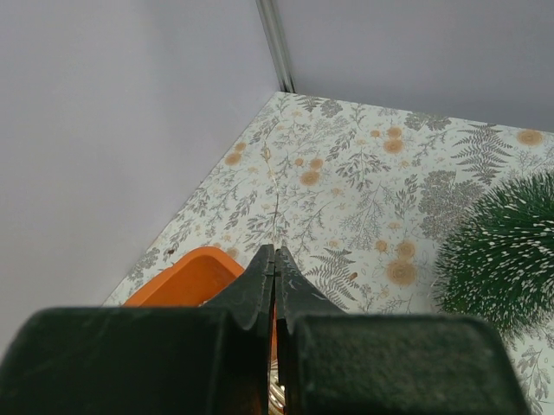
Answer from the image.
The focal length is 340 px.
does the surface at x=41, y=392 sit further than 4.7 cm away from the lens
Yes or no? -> no
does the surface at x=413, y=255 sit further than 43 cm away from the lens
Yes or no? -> yes
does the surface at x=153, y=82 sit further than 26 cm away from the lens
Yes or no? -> yes
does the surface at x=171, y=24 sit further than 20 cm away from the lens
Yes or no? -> yes
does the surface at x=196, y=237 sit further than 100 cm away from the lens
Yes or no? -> no
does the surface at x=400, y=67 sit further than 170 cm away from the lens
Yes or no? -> no
